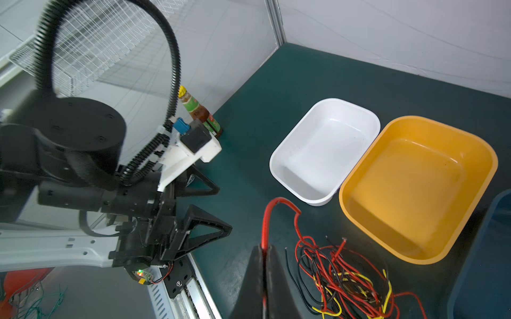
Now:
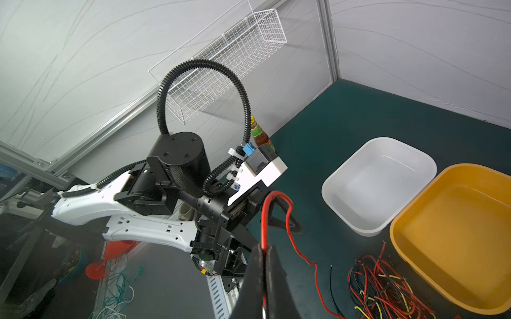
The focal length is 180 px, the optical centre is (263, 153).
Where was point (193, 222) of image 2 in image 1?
[112, 226]
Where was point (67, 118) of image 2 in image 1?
out of view
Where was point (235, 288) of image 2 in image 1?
[182, 291]
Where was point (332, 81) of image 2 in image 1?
[278, 46]
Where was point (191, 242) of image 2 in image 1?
[110, 254]
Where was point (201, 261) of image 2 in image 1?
[138, 271]
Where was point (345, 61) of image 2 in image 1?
[289, 20]
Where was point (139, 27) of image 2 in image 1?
out of view
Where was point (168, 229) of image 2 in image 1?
[69, 243]
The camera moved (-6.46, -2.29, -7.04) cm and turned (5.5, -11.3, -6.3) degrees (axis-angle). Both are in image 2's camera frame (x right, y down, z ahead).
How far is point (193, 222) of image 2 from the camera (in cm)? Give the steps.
In image 1: (112, 226)
Lens distortion: small
With the camera's turn undone = (112, 226) rotated by (-5.5, 11.3, 6.3) degrees = (153, 222)
Disparity in x = 153 - 193 = -40 px
Pixels from centre = 153 - 263 = -110 px
Depth = (focal length * move right - pixels from centre * move ahead) / disparity = (180 * (-6.46) - (-110) * (-7.04)) / (-40) = (-1162.8 - 774.4) / (-40) = -1937.2 / (-40) = 48.4 cm
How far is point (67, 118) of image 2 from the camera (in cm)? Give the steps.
In image 1: out of view, so can't triangulate
Estimated depth ≈ 49.5 cm
